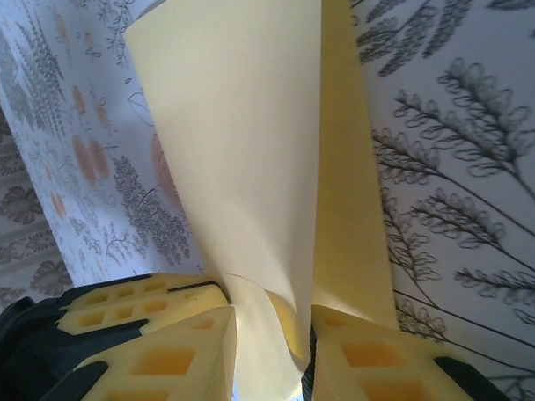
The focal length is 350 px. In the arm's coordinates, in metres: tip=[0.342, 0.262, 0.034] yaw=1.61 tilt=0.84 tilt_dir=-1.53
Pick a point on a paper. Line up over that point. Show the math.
Paper: at (225, 55)
Going straight down, the gripper lands at: (314, 288)
Gap right in the image ≈ -0.038 m
Gap up in the image ≈ 0.065 m
Image right, in the arm's axes = (cos(yaw), sin(yaw)) = (cos(1.61), sin(1.61)) = (-0.039, 0.999)
Image up, in the arm's axes = (-sin(yaw), cos(yaw)) = (-0.999, -0.039)
Move = gap right * image right + gap up * image up = -0.038 * (-0.039, 0.999) + 0.065 * (-0.999, -0.039) = (-0.063, -0.040) m
Goal = tip + move = (0.342, 0.262) + (-0.063, -0.040) = (0.279, 0.222) m
Length of the move = sqrt((-0.063)^2 + (-0.040)^2) = 0.075 m
Lined up before moving (within 0.02 m)? 0.075 >= 0.02, so no
